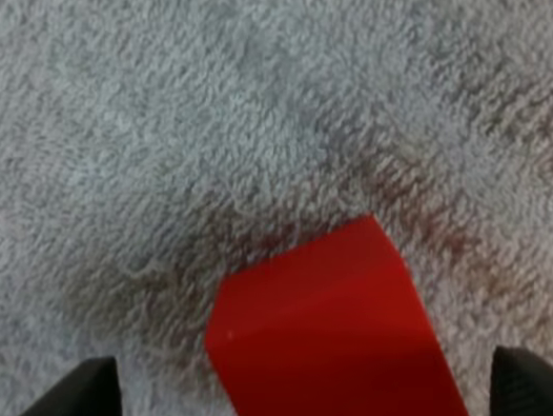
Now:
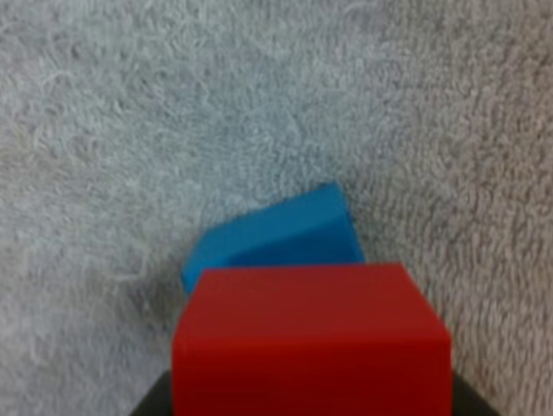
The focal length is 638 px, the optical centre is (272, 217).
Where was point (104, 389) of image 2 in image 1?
out of view
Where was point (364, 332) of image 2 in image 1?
on the gripper
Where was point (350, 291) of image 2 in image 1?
on the gripper
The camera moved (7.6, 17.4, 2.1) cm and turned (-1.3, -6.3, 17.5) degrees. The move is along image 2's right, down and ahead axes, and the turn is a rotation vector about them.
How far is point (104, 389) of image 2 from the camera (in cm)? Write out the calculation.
Match in image 1: out of view, so can't triangulate
Depth by eye ≈ 19.2 cm
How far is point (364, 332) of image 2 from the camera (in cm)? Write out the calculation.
Match in image 1: it moves with the camera, so can't triangulate
Depth by eye ≈ 8.7 cm
